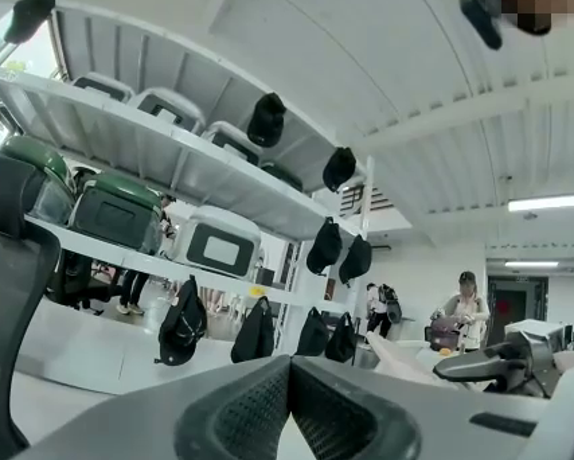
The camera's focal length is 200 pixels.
Identify whichever of point x=328, y=151 and point x=248, y=343 lies farther from the camera. point x=328, y=151
Looking at this photo, what's the depth of point x=128, y=297, in centimetres? 213.1cm
Give me the range from the camera to point x=303, y=398. (Unit: centimetres) 8.1cm
how far away is point x=366, y=268 from point x=328, y=151
(Unit: centimetres) 69.0cm
